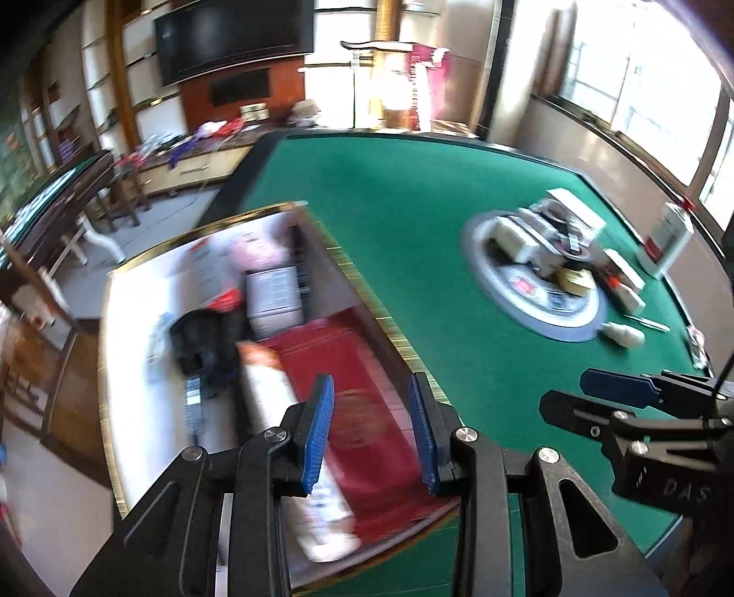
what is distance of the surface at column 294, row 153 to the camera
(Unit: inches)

~19 in

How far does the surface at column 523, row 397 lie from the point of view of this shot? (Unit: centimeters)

~22 cm

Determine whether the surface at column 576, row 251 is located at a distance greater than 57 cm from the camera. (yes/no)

No

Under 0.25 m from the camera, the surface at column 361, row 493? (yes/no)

Yes

